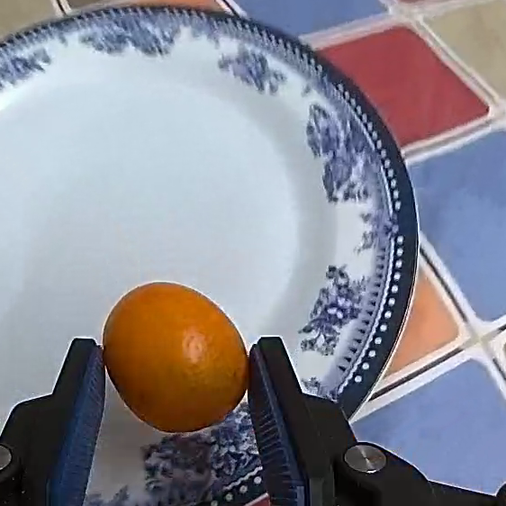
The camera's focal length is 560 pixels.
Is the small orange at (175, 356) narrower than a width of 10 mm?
No.

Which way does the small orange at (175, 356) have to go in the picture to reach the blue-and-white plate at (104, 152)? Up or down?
up

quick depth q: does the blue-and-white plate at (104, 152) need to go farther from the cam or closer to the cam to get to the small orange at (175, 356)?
closer

